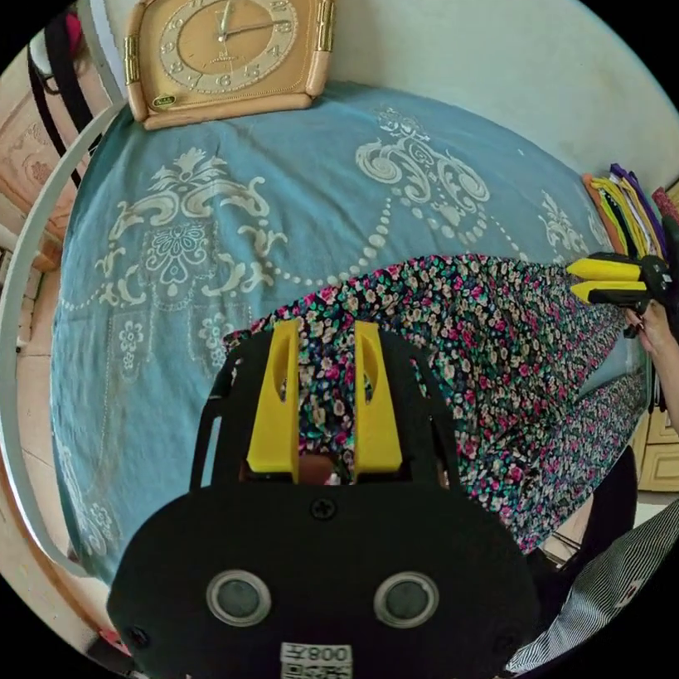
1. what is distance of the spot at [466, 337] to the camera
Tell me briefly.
11.8 inches from the camera.
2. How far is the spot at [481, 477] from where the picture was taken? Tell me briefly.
I'd say 9.9 inches.
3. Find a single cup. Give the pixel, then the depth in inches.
I don't see the single cup anywhere in the frame.
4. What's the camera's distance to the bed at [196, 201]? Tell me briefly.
I'd estimate 11.1 inches.
